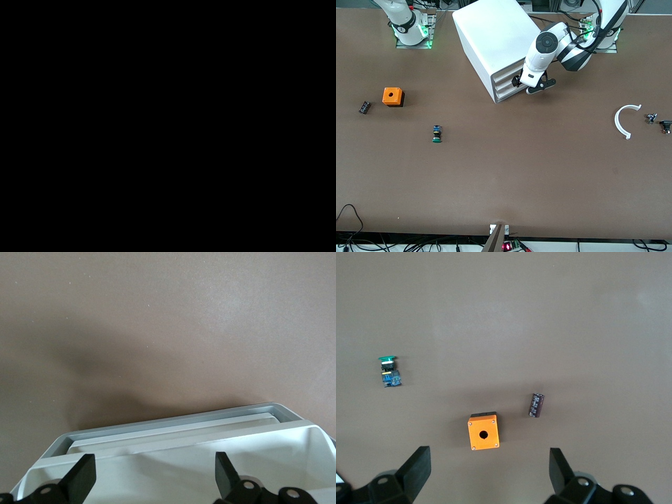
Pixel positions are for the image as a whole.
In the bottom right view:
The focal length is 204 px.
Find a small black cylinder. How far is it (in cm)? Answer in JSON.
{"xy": [536, 404], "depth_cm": 54.7}
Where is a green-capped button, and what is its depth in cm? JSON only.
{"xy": [388, 370], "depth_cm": 51.7}
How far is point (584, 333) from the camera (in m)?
0.548
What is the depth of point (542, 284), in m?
0.525
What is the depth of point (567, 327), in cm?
54.4
